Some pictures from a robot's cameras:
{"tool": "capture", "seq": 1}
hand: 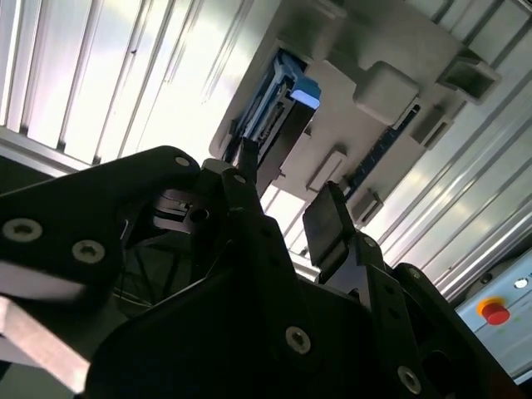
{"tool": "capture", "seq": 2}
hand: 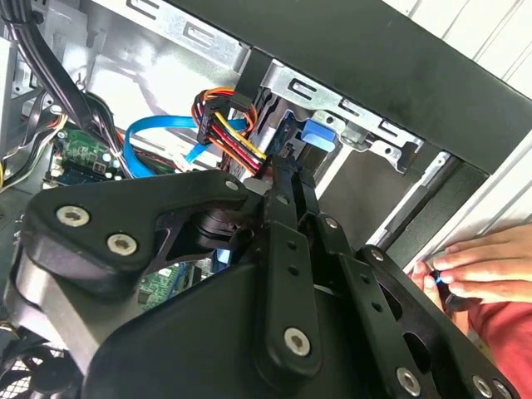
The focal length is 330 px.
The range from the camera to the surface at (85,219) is 7.0 cm.
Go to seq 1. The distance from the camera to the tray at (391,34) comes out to 30.3 cm.
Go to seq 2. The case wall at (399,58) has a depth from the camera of 13.2 cm.
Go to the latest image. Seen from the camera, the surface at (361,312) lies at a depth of 7.9 cm.
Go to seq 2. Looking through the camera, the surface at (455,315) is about 42.6 cm away.
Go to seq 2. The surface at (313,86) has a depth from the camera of 14.1 cm.
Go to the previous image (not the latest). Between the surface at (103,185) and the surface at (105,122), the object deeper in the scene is the surface at (105,122).
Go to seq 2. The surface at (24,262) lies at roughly 6.7 cm from the camera.
